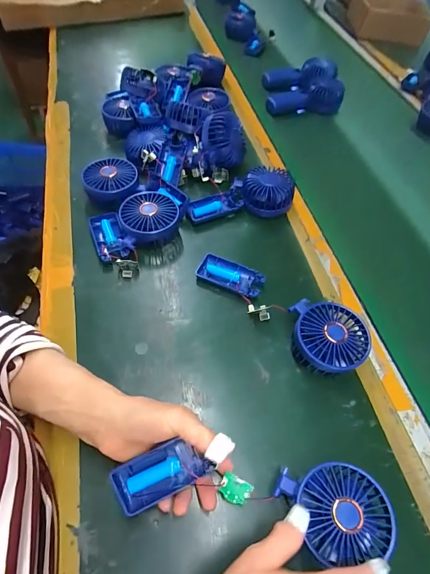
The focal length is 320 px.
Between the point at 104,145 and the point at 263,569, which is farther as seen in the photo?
the point at 104,145

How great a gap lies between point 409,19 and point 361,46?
0.132 metres

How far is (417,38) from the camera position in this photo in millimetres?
1104

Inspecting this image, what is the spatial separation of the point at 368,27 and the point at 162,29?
0.631 meters

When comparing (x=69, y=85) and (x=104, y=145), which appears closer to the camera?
(x=104, y=145)

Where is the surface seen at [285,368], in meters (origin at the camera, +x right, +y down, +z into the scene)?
(0.087, 0.104, 0.390)

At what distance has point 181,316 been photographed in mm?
426

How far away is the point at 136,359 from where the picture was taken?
383mm

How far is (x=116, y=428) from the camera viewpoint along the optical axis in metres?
0.256

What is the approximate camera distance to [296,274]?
19.24 inches

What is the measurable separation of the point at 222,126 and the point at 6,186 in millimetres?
1099

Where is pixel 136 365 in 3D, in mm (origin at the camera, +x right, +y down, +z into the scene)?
(-96, 98, 377)

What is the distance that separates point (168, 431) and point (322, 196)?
737 millimetres

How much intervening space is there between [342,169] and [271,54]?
47.0 cm

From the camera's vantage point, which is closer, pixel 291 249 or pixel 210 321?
pixel 210 321

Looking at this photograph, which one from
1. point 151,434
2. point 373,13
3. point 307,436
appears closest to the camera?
point 151,434

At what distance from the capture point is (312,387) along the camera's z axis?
380 mm

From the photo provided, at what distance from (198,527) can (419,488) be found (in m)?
0.233

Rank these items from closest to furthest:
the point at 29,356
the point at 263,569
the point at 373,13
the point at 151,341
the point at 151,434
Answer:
1. the point at 263,569
2. the point at 151,434
3. the point at 29,356
4. the point at 151,341
5. the point at 373,13

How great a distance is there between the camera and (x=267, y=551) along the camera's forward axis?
0.215 meters

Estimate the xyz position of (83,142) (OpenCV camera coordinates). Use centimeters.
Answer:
(-26.9, -28.8, 68.7)

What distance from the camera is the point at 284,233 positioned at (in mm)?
524

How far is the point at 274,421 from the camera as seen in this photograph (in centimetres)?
35.2
